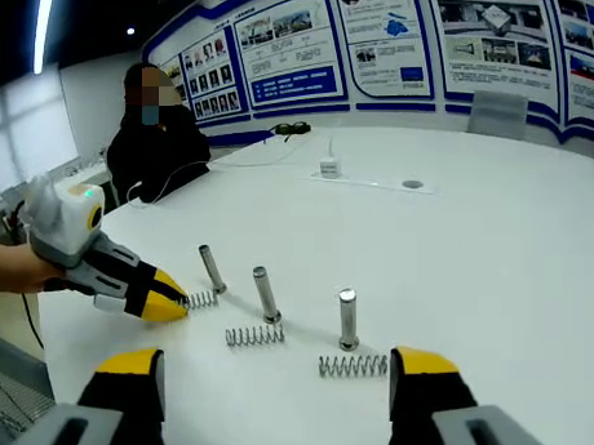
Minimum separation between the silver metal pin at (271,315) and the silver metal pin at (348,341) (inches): 2.5 in
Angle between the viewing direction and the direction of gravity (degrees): 63 degrees
